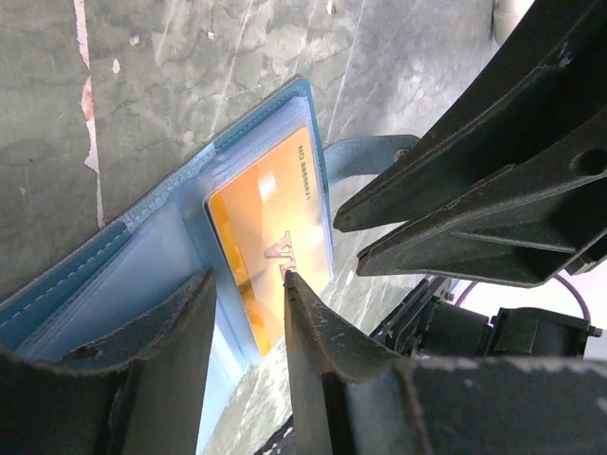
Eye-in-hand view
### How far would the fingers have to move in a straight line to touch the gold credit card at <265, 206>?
1.1in

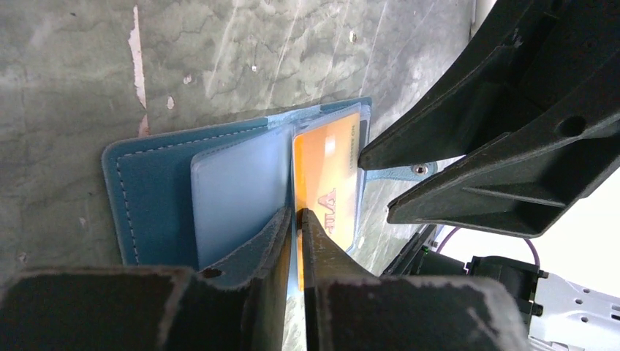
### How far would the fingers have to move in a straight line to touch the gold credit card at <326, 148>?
1.4in

